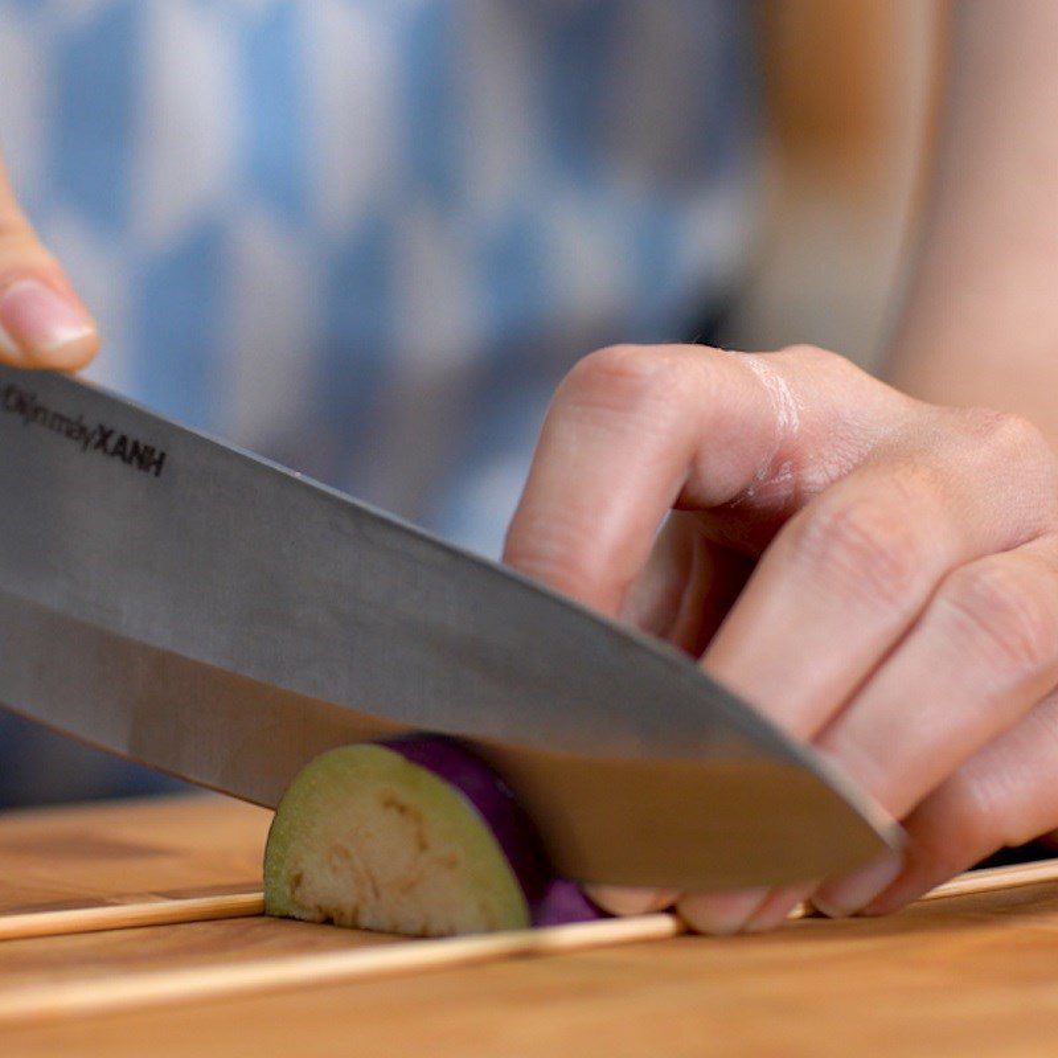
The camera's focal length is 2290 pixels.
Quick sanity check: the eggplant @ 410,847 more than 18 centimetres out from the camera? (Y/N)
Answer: Y
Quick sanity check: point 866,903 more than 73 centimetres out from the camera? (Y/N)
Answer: N
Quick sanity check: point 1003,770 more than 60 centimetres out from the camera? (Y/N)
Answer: N
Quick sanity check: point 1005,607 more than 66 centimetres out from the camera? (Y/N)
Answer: N
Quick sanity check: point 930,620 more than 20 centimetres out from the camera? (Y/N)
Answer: Y
